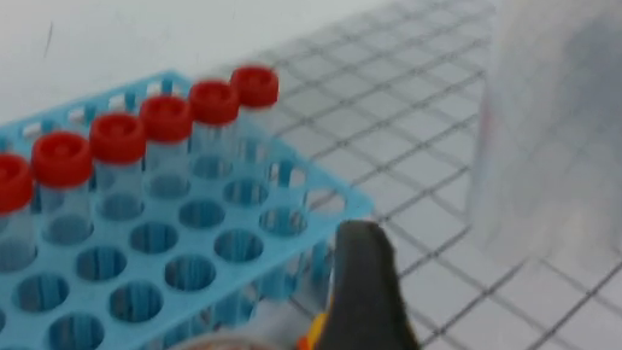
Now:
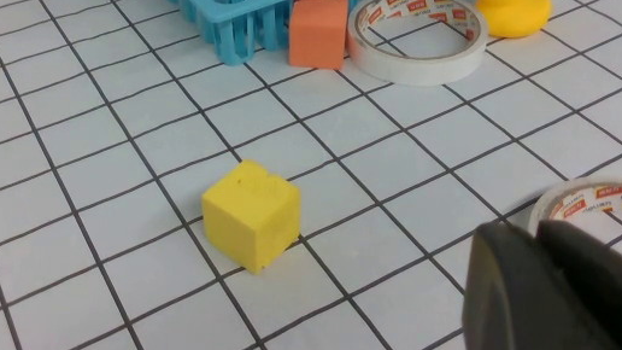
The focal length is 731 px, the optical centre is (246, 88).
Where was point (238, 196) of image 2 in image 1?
out of view
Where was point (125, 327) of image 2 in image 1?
out of view
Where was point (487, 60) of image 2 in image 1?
out of view
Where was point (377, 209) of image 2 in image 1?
out of view
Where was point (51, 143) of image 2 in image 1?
out of view
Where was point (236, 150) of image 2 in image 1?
out of view
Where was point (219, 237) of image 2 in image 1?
out of view
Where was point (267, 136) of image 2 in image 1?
out of view
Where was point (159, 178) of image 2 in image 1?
out of view
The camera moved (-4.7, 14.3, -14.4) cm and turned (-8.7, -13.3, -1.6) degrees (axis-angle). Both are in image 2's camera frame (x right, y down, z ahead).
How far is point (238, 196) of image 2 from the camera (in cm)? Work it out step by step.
Same point in image 1: out of view, so can't triangulate
Depth ≈ 35.2 cm
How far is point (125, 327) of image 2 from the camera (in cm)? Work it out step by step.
Same point in image 1: out of view, so can't triangulate
Depth ≈ 33.8 cm
